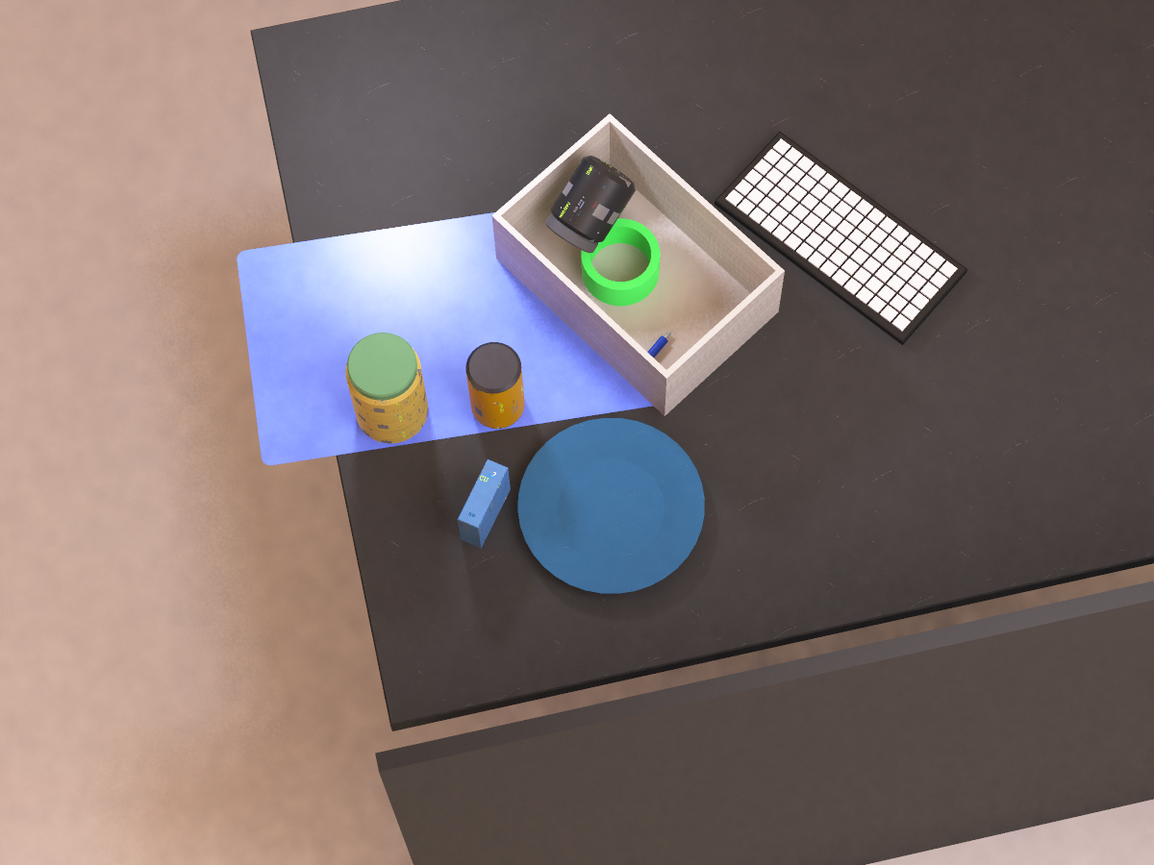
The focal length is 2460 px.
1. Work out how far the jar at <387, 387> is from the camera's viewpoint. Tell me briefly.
287 centimetres from the camera.
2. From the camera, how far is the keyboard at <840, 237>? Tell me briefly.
About 308 centimetres from the camera.
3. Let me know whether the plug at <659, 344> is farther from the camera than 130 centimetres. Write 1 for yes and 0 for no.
1
